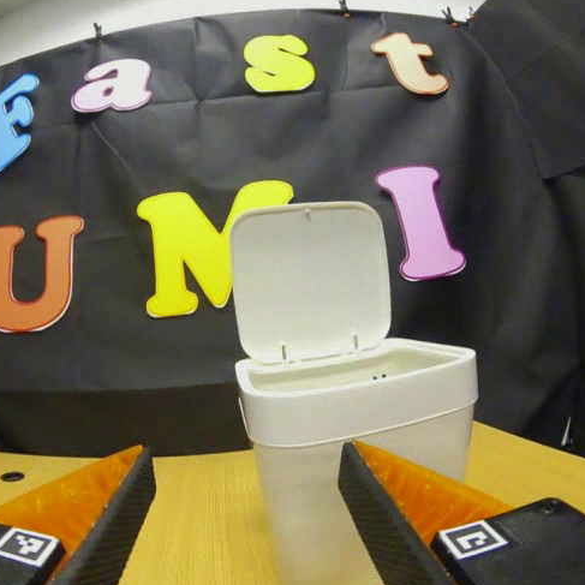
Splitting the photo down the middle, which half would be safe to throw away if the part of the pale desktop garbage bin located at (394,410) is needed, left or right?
left
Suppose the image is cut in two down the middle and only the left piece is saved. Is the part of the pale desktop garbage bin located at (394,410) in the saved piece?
no
